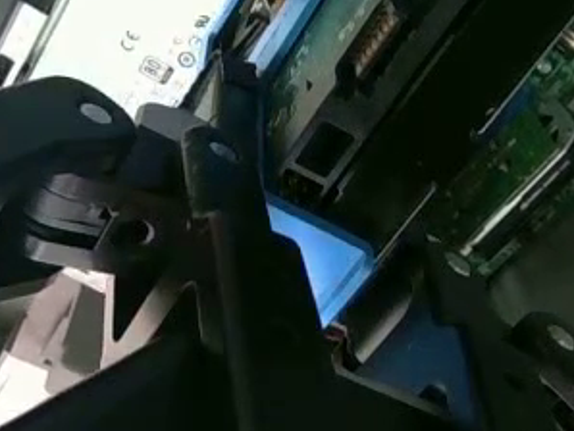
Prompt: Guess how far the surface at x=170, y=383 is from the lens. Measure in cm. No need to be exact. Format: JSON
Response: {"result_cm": 8}

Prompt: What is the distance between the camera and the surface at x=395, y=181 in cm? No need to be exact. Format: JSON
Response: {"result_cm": 13}

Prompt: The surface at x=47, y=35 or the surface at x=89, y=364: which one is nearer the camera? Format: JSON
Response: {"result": "surface at x=47, y=35"}

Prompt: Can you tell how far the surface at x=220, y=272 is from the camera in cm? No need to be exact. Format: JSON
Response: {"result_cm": 9}

